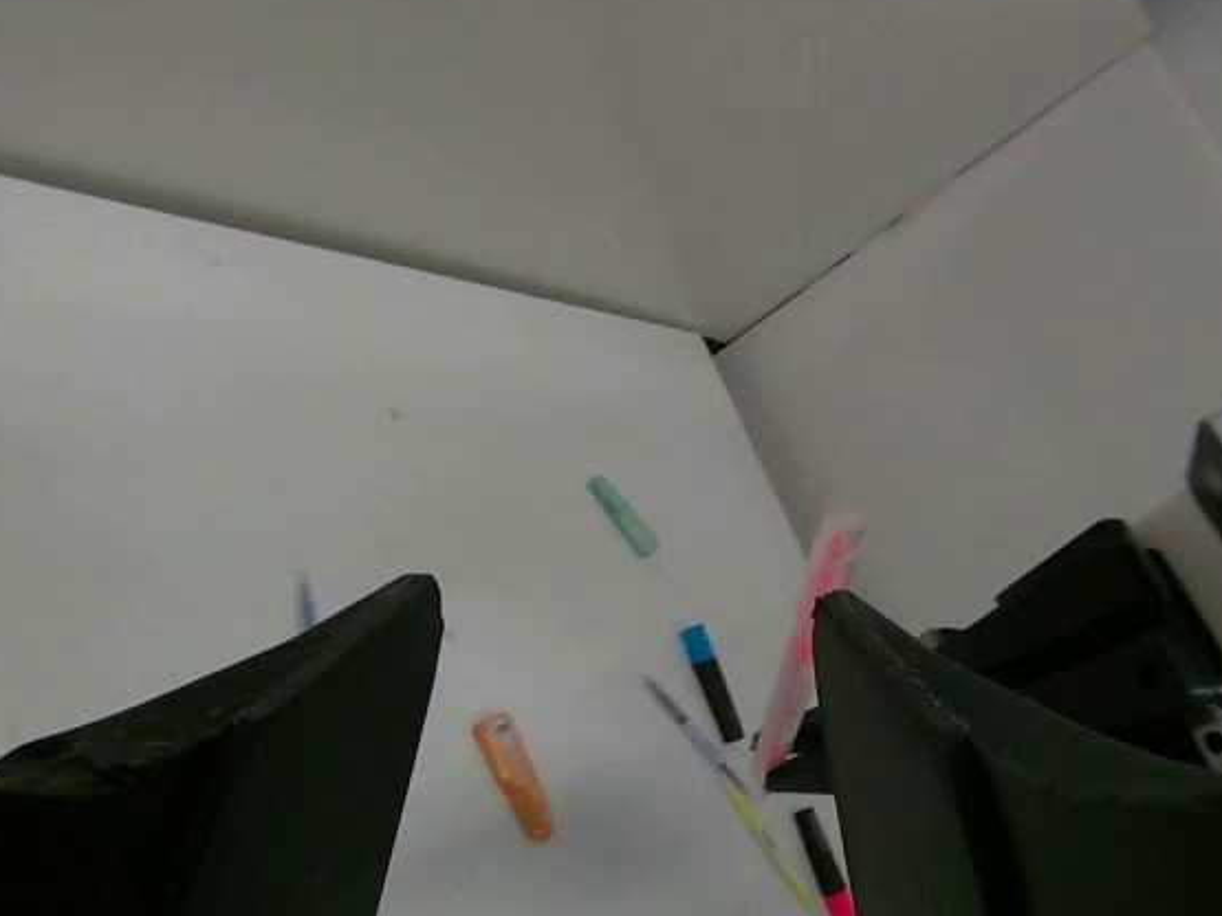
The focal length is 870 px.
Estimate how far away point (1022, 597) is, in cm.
26.3
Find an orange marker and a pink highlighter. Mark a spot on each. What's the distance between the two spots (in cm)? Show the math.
Orange marker: at (496, 736), depth ≈ 55.0 cm
Pink highlighter: at (828, 879), depth ≈ 74.5 cm
Difference across the image ≈ 30.7 cm
Depth difference = 74.5 - 55.0 = 19.5 cm
Total distance = √(difference across the image² + depth difference²) = √(30.7² + 19.5²) = 36.4 cm
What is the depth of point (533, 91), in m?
0.594
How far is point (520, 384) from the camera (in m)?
0.759
